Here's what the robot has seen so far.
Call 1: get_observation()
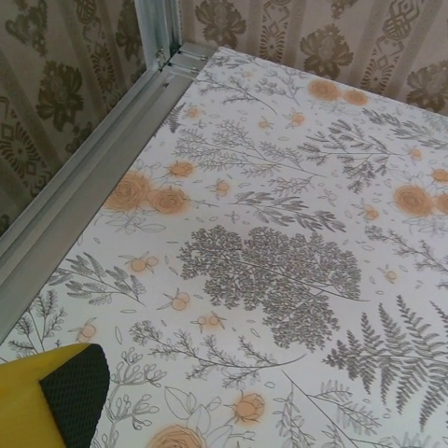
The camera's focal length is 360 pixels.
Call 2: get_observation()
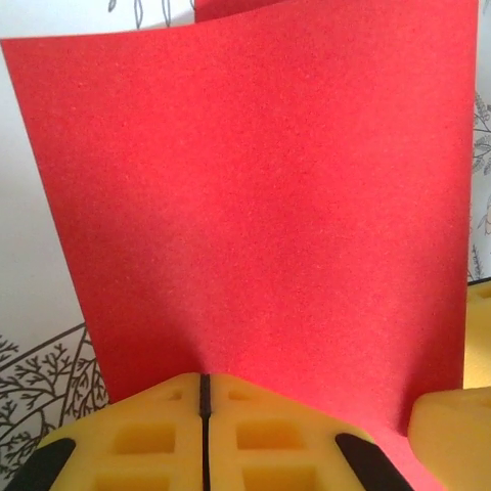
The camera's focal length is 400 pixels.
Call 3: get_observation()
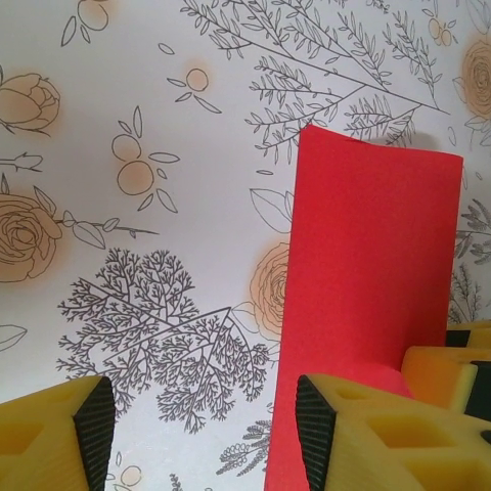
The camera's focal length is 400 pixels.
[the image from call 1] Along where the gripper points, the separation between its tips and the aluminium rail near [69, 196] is 23.8cm.
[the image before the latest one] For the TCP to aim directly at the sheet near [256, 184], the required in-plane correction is 1.1cm to the right and 4.5cm up.
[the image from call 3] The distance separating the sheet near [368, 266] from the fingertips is 11.9cm.
